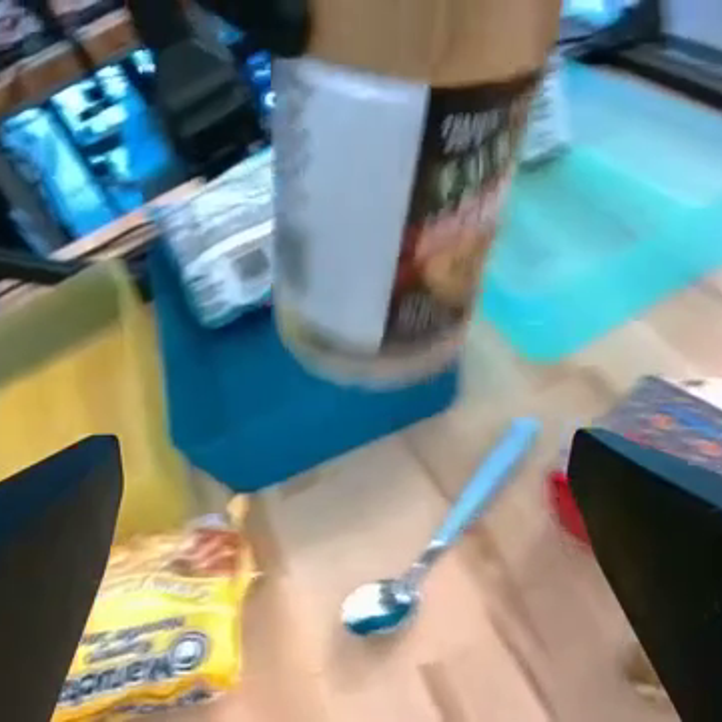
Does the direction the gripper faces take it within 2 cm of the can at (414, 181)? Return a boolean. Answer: false
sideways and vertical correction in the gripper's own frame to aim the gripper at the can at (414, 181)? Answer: 12 mm to the right / 42 mm up
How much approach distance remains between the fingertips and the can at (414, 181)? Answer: roughly 41 mm
